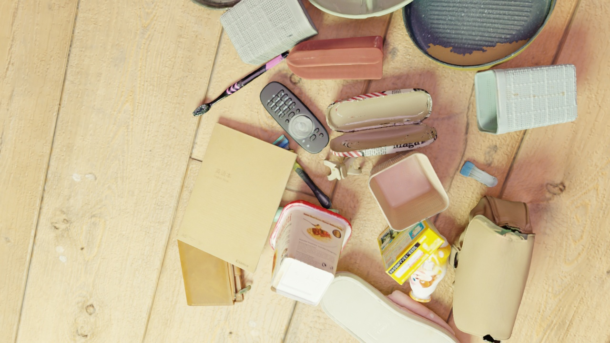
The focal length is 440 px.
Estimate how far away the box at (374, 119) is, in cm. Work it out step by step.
Edge pixels: (326, 121), (432, 105)
Physical size across the line of sight: about 16.2 cm
Apparent size = sqrt((432 - 326)^2 + (121 - 105)^2) = 107 px
Depth = focal length * physical size / apparent size = 440 * 16.2 / 107 = 66.6 cm
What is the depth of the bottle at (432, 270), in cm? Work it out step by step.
Edge pixels: (446, 240), (412, 299)
Physical size across the line of sight: about 10.9 cm
Apparent size = sqrt((446 - 412)^2 + (299 - 240)^2) = 68 px
Depth = focal length * physical size / apparent size = 440 * 10.9 / 68 = 70.5 cm
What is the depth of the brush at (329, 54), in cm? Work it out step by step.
Edge pixels: (286, 57), (383, 57)
Physical size across the line of sight: about 14.6 cm
Apparent size = 383 - 286 = 97 px
Depth = focal length * physical size / apparent size = 440 * 14.6 / 97 = 66.2 cm
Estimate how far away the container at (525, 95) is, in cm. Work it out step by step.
Edge pixels: (475, 103), (576, 95)
Physical size across the line of sight: about 14.5 cm
Apparent size = sqrt((576 - 475)^2 + (103 - 95)^2) = 101 px
Depth = focal length * physical size / apparent size = 440 * 14.5 / 101 = 63.2 cm
